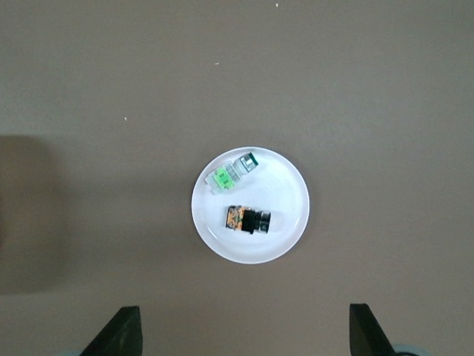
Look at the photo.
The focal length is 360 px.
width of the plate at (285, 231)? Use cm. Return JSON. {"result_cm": 18.6}
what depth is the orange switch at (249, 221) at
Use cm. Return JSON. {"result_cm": 54.4}
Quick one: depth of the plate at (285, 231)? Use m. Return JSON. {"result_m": 0.569}
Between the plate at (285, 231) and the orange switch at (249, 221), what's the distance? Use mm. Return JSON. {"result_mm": 64}
